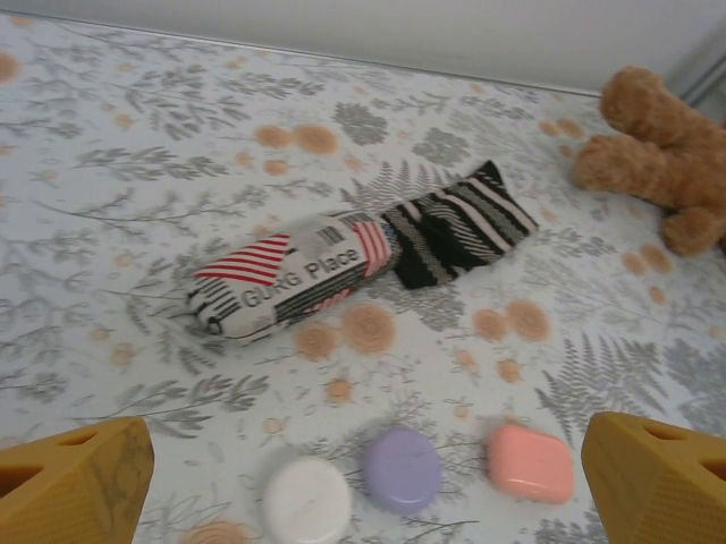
Quick one: depth of the striped sock located at 352,266?
Roughly 31.3 cm
Roughly how far is the striped sock located at 352,266 from the purple case located at 403,468 in the actual scene?
Roughly 13.4 cm
Has the salmon-orange case located at 530,462 got more than 50 cm of space between it and the camera?
No
Give me the direct distance from the salmon-orange case located at 530,462 to the white case located at 306,499.
Roughly 15.1 cm
